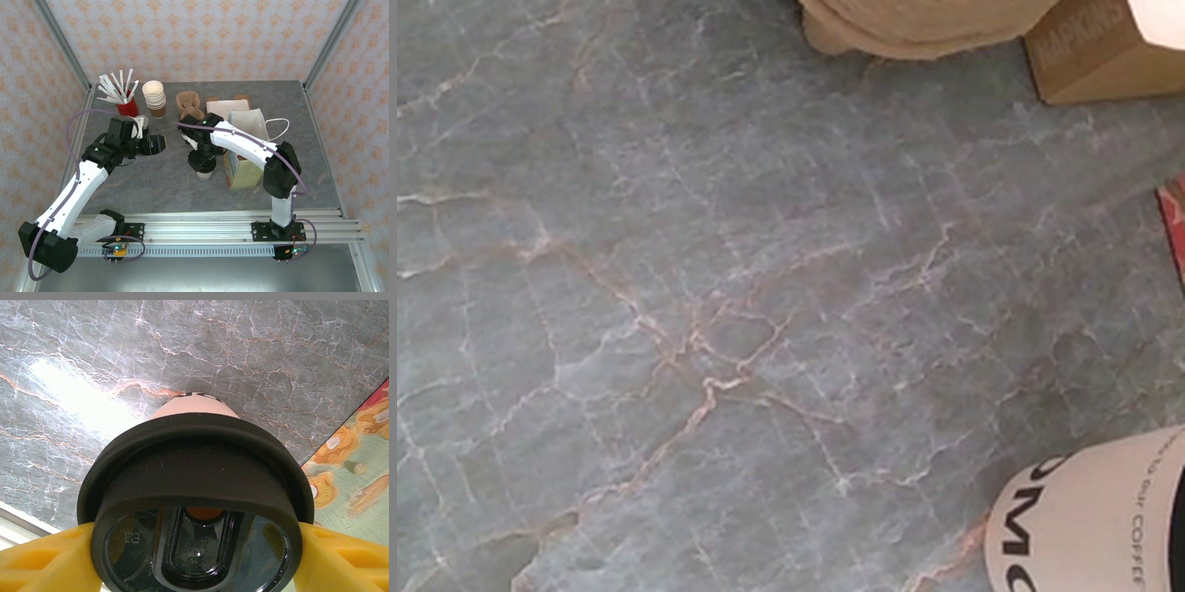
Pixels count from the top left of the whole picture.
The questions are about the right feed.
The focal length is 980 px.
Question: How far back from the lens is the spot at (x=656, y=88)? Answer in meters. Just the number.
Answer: 0.321

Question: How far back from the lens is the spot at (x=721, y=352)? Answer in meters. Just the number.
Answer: 0.311

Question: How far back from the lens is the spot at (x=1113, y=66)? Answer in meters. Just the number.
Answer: 0.350

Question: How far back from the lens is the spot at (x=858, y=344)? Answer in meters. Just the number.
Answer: 0.330

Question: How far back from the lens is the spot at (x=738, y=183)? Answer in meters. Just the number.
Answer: 0.325

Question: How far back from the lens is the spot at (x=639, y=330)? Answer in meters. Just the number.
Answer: 0.303

